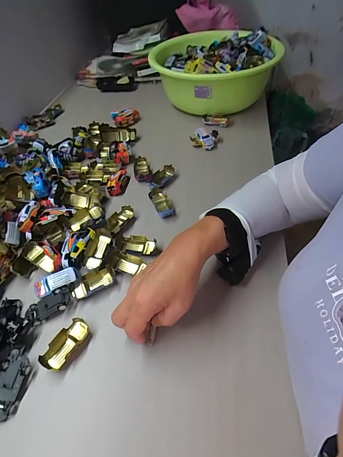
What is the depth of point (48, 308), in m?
0.37
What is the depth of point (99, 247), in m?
0.43
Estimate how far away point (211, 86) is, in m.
0.68
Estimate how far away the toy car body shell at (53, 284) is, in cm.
39.8
